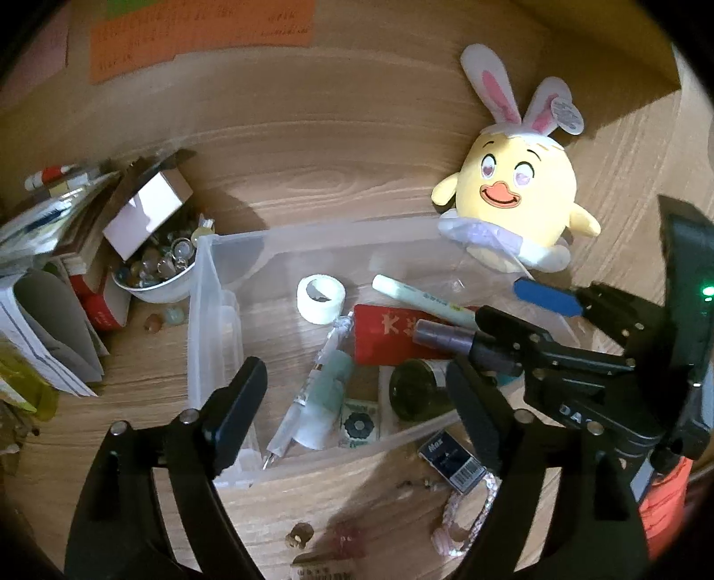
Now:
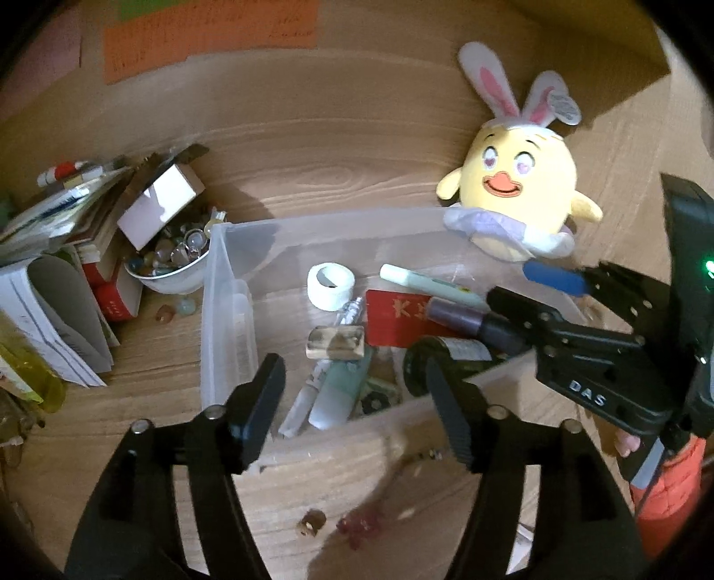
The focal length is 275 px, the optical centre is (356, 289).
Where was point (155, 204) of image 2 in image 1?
[141, 213]
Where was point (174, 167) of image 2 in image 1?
[160, 176]
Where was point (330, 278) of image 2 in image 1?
[320, 290]
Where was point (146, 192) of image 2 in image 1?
[131, 201]
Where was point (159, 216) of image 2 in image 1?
[145, 226]
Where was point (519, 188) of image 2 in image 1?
[517, 199]
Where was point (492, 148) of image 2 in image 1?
[491, 156]
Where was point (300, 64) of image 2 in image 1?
[293, 63]
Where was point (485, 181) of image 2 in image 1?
[483, 190]
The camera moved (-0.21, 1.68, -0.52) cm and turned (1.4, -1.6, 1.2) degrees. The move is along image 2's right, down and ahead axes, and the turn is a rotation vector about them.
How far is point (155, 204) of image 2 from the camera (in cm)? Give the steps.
In image 1: (141, 213)
Lens distortion: too large to triangulate
Estimated depth ~ 16.7 cm
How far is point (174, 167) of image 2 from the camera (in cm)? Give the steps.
In image 1: (160, 176)
Lens distortion: too large to triangulate
Estimated depth ~ 16.3 cm
